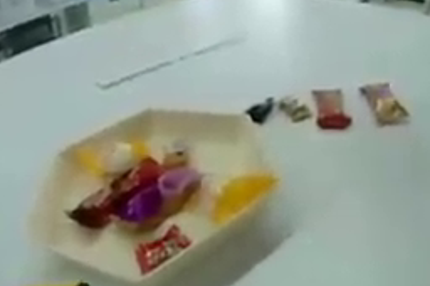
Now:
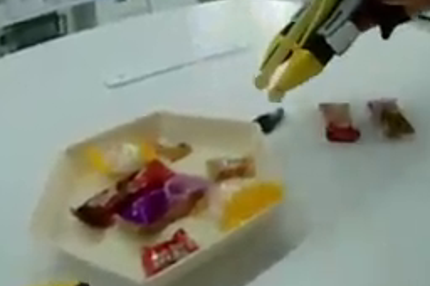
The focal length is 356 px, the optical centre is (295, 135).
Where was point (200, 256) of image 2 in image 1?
[194, 251]
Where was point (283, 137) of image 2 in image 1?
[274, 127]
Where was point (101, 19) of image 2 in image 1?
[94, 19]
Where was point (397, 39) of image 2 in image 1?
[390, 21]
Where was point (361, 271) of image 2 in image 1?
[357, 259]
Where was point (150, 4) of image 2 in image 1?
[142, 1]
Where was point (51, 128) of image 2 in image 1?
[46, 132]
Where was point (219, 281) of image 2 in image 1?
[214, 275]
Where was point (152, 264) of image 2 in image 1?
[146, 262]
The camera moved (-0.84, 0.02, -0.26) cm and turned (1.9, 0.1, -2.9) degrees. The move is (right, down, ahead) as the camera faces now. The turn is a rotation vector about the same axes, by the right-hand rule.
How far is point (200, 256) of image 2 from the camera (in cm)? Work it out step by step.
Match in image 1: (194, 251)
Lens distortion: too large to triangulate
Depth by eye ≈ 21.1 cm
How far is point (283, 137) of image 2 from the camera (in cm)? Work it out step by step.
Match in image 1: (274, 127)
Lens distortion: small
With the camera's turn undone = (274, 127) rotated by (-1.9, -0.1, 2.9) degrees = (274, 138)
Shift in x = 274 - 283 = -9 px, too small to triangulate
Depth by eye ≈ 38.6 cm
